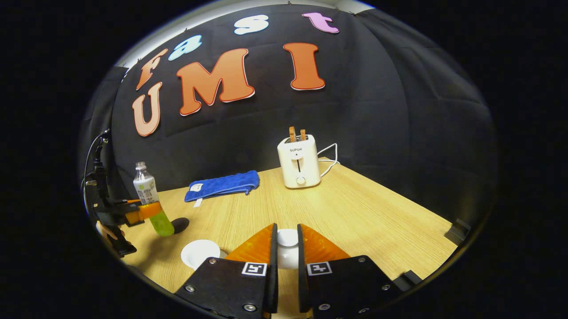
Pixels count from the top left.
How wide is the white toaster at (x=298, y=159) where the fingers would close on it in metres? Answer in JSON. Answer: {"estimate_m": 0.119}
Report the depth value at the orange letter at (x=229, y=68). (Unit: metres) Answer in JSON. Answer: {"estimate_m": 0.485}
